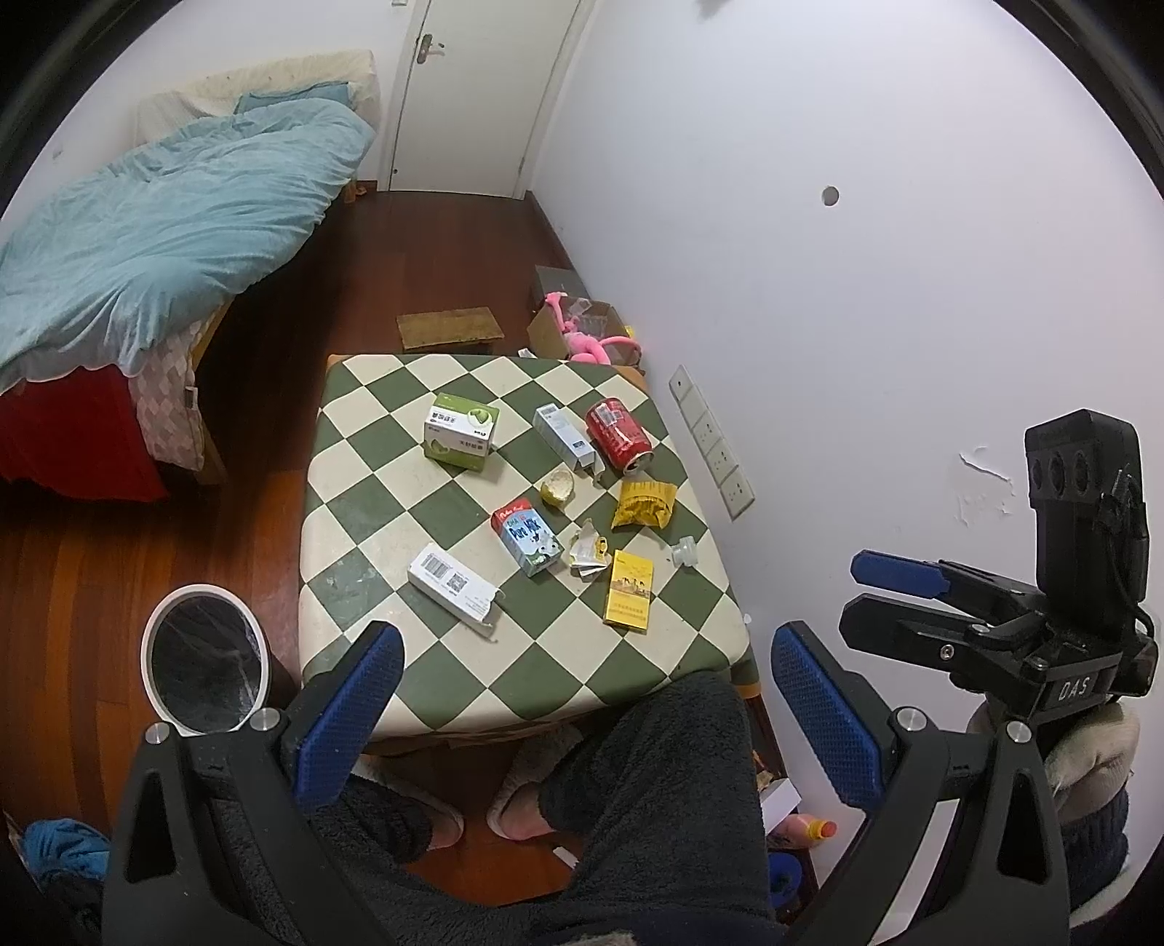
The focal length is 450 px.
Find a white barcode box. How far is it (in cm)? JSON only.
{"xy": [452, 580], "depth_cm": 47.0}
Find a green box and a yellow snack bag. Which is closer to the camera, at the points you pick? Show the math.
Green box: at (460, 430), depth ≈ 54.4 cm
Yellow snack bag: at (642, 501), depth ≈ 60.5 cm
Compare the depths: 54.4 < 60.5
Closer to the camera: green box
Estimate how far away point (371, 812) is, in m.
0.365
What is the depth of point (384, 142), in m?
1.792
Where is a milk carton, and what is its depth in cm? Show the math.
Location: (527, 535)
Edges: (505, 506), (548, 567)
Span in pixels = √((548 - 505)² + (567 - 506)²) = 75 px
Actual span ≈ 9.3 cm
Distance = focal length · actual span / span in pixels = 450 · 9.3 / 75 = 55.8 cm
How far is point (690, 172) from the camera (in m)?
1.038
